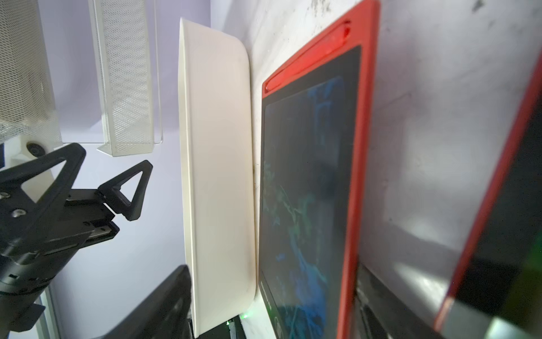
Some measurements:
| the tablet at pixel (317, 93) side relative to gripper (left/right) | right |
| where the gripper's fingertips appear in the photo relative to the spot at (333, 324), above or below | above |
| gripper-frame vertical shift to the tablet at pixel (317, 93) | 74 millimeters up |
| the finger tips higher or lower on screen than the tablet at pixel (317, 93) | lower |
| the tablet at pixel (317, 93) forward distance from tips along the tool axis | 47 millimeters |
